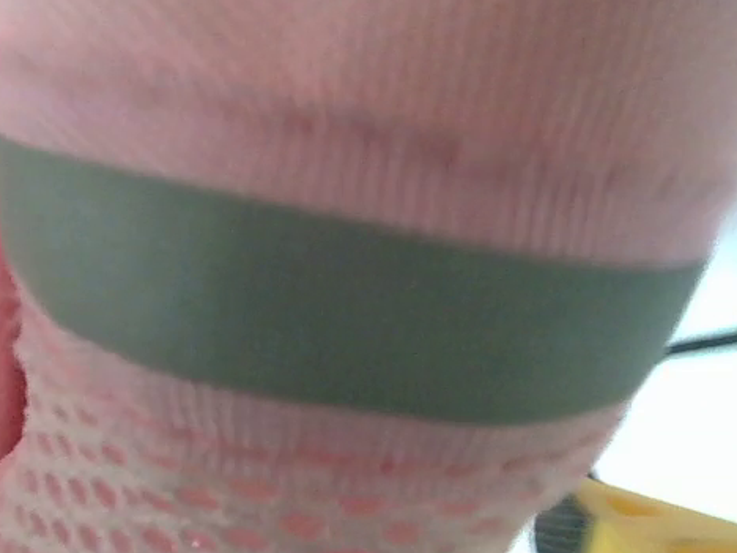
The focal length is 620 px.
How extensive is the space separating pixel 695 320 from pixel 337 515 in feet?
0.336

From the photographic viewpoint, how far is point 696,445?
0.139m

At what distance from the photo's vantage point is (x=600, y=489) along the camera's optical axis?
0.084 metres

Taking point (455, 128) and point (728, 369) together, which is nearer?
point (455, 128)

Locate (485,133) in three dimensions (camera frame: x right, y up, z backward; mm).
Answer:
(10, 12, -53)

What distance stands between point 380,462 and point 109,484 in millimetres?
27

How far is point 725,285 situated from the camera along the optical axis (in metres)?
0.128

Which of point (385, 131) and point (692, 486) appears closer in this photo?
point (385, 131)

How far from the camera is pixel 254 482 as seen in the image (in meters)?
0.059

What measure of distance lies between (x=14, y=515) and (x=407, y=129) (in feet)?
0.177

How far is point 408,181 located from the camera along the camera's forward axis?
2.11 inches

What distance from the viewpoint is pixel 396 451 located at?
0.201 ft

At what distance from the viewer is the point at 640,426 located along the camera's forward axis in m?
0.146

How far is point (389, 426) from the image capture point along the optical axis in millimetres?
61

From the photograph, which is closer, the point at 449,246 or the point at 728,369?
the point at 449,246

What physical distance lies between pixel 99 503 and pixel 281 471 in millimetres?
18

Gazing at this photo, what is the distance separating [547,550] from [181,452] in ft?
0.197

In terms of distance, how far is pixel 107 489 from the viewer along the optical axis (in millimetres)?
59

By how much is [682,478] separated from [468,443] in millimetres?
104

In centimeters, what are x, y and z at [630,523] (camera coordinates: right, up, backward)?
(3.1, -2.9, -7.5)

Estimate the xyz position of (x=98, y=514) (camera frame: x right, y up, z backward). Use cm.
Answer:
(-2.7, -2.3, -5.9)
